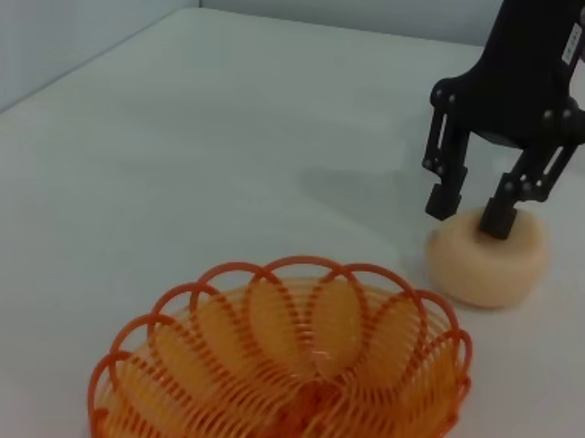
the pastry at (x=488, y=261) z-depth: 499 mm
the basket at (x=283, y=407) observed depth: 411 mm
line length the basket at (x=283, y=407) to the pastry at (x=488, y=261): 150 mm
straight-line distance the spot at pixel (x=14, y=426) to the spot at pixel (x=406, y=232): 276 mm
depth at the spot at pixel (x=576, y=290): 544 mm
